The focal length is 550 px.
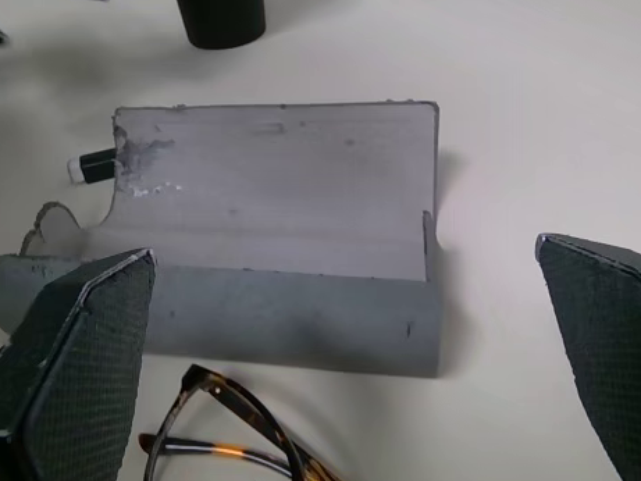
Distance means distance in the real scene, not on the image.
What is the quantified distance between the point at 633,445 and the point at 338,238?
0.156m

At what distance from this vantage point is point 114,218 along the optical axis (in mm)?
253

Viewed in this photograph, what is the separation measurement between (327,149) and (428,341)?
99 mm

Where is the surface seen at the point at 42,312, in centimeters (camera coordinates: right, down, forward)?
(-3.6, 0.9, 6.9)

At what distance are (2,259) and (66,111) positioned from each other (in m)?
0.195

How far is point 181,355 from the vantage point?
0.184 metres

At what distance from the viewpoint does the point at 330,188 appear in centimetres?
23.2

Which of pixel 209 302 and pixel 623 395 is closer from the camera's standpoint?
pixel 623 395

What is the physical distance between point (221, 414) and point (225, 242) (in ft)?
0.264

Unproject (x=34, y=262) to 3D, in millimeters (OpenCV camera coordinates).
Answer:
(-96, 7, 178)

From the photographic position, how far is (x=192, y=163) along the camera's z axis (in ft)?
0.793

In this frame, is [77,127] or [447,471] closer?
[447,471]

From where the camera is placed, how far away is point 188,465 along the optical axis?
0.163 m

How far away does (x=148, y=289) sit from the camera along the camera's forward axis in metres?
0.098

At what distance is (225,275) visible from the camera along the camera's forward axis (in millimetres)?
170

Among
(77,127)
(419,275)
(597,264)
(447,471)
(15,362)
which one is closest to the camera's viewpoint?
(15,362)

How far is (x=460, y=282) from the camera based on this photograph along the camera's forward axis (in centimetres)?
20.6

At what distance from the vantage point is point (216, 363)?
0.187 metres

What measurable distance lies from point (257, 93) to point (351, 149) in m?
0.137

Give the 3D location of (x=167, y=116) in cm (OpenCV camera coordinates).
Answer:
(-6.6, -5.4, 23.3)

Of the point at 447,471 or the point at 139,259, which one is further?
the point at 447,471

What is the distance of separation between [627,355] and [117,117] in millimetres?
220

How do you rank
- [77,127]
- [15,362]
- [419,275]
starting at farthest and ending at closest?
[77,127]
[419,275]
[15,362]
